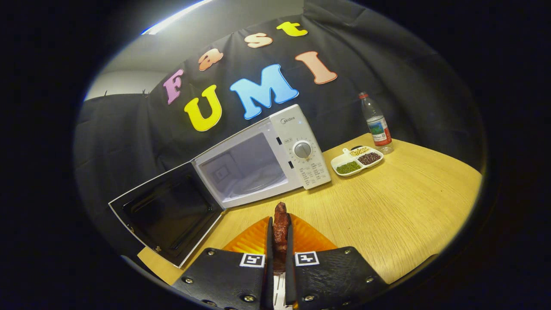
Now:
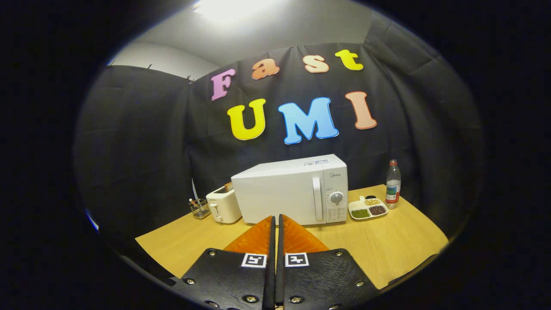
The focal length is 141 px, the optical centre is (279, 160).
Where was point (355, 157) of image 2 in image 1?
[326, 112]
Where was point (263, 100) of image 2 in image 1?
[214, 86]
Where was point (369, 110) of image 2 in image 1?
[324, 65]
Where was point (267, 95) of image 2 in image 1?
[217, 80]
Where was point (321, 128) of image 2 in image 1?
[279, 93]
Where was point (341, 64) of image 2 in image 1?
[284, 34]
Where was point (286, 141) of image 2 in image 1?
[247, 116]
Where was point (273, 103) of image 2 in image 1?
[224, 86]
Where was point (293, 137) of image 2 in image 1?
[252, 110]
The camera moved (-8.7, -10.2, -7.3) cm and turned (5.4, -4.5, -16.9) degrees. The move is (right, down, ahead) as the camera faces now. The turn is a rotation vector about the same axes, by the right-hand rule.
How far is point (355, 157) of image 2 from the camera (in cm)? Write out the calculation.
Same point in image 1: (326, 112)
Lens distortion: too large to triangulate
Estimated depth ≈ 72.8 cm
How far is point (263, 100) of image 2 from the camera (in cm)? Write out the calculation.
Same point in image 1: (214, 86)
Lens distortion: too large to triangulate
Estimated depth ≈ 86.3 cm
